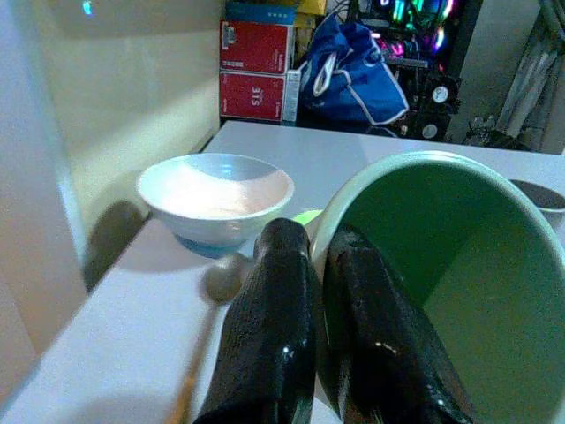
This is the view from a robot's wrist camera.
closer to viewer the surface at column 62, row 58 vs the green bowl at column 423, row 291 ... The green bowl at column 423, row 291
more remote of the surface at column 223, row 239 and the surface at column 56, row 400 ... The surface at column 223, row 239
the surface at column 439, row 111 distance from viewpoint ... 1.038 metres
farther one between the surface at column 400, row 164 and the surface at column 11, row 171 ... The surface at column 11, row 171
